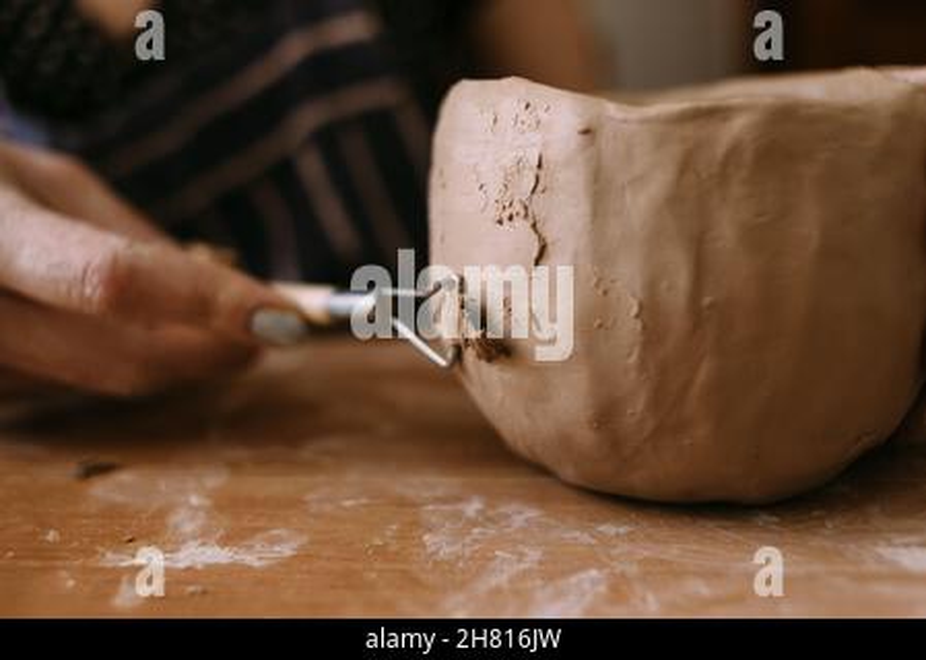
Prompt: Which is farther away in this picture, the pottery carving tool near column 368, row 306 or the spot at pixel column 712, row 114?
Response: The pottery carving tool near column 368, row 306

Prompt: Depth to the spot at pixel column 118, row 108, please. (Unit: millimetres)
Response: 508 millimetres

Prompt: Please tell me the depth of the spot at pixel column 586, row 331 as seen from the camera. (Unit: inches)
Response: 12.7 inches

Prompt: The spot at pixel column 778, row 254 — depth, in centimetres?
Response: 31.2 centimetres

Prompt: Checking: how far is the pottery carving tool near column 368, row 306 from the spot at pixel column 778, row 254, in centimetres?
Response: 10.9 centimetres

